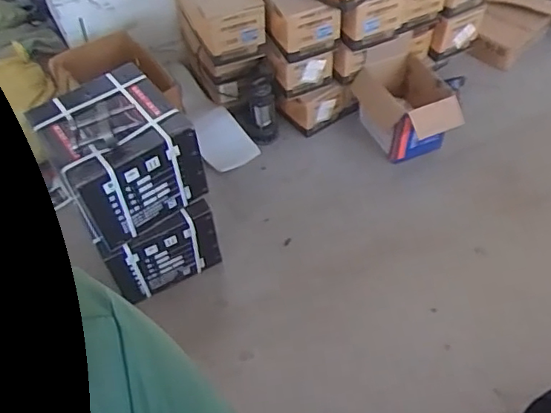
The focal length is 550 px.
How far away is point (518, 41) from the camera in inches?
94.45

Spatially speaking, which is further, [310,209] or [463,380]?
[310,209]

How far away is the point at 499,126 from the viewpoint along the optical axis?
2.314m

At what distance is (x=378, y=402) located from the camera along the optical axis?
164.4cm

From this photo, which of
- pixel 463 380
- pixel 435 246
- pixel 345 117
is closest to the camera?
pixel 463 380

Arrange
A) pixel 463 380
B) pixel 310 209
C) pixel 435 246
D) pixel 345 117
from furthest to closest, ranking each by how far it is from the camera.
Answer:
pixel 345 117
pixel 310 209
pixel 435 246
pixel 463 380

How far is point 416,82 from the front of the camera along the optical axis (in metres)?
2.149

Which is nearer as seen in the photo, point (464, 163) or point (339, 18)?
point (339, 18)

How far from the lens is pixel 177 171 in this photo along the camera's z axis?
1626mm

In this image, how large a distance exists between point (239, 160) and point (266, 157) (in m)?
0.116

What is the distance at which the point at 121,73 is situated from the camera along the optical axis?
1.734 m

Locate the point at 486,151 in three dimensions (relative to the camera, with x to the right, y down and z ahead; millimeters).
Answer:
(844, -219, 2192)

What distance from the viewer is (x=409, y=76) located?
216.3 centimetres

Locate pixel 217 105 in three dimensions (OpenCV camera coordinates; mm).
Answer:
(-257, -443, 2408)

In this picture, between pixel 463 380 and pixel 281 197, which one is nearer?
pixel 463 380

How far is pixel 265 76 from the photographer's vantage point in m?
2.174

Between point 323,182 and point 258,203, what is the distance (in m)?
0.278

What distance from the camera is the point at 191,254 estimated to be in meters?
1.831

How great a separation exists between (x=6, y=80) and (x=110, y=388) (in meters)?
2.256

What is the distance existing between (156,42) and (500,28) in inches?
60.43

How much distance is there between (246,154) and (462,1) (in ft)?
3.332

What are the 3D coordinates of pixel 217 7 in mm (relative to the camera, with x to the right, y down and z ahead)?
(-211, -730, 2004)

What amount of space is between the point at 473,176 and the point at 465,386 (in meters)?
0.802
